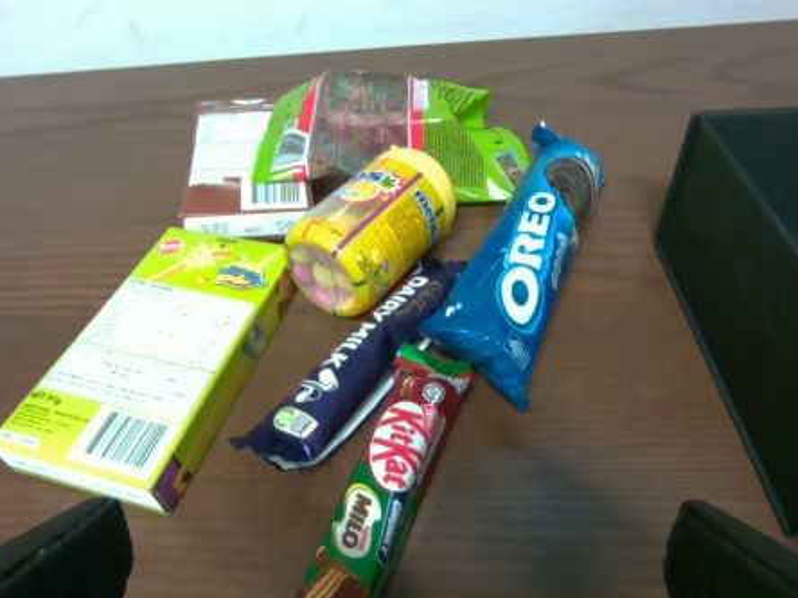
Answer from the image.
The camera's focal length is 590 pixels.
Question: Along the approach vector, what's the offset from the TCP to the yellow-green snack box located at (x=110, y=430), in millimeters? Number only.
Answer: 125

Question: Along the approach vector, what's the offset from the TCP to the green packet located at (x=358, y=114), in millimeters? Number only.
Answer: 347

Question: The green packet located at (x=358, y=114): how far above or below the gripper axis, as the wrist camera sees it, in millimeters? Number only. Positive means down.
Answer: -26

Question: The green packet located at (x=358, y=114) right of the gripper?
Answer: no

Question: Can you see if the yellow-green snack box located at (x=110, y=430) is left of the fingertips?
Answer: yes

